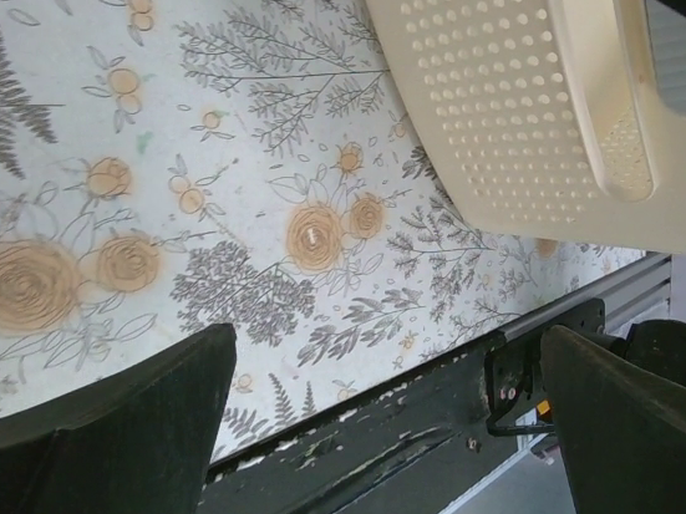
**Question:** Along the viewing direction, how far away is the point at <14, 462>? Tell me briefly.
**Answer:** The point at <14, 462> has a depth from the camera of 6.8 centimeters.

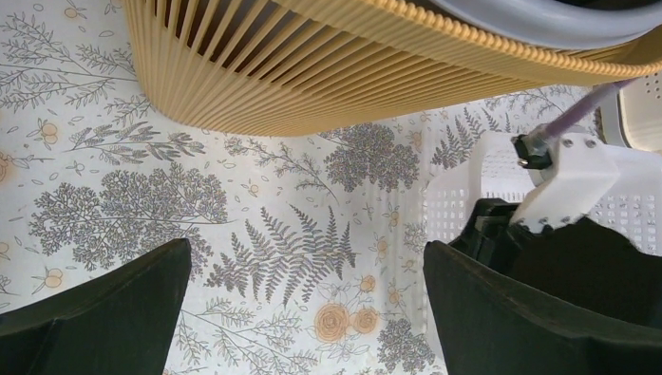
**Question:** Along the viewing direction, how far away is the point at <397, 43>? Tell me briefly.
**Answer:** The point at <397, 43> has a depth from the camera of 11.6 centimeters.

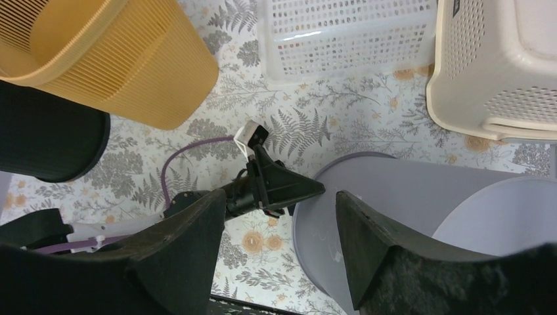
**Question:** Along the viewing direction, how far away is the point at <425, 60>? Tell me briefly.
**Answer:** The point at <425, 60> has a depth from the camera of 52.4 centimeters.

